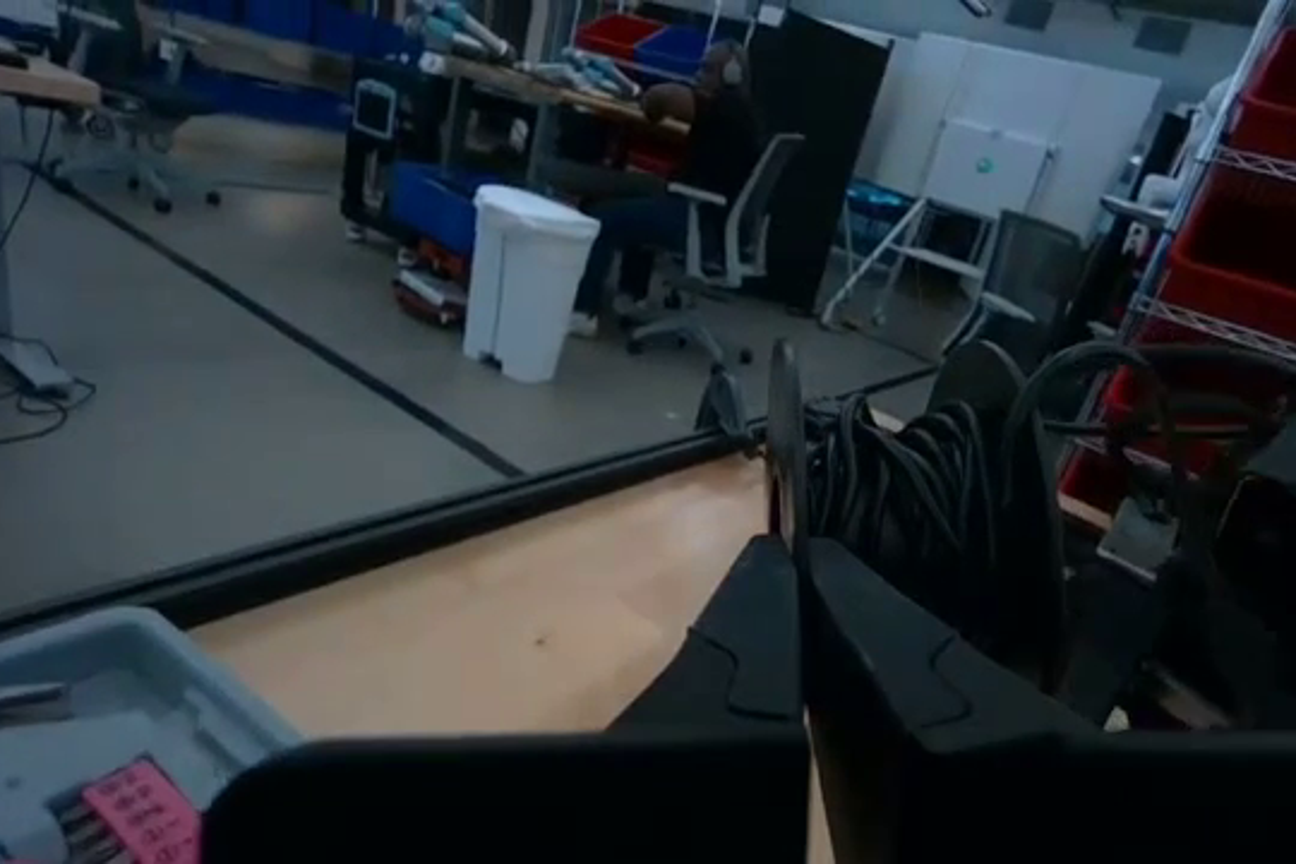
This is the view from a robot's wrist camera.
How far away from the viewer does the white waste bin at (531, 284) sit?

around 277.5 cm

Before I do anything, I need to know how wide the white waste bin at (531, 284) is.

around 38.5 cm

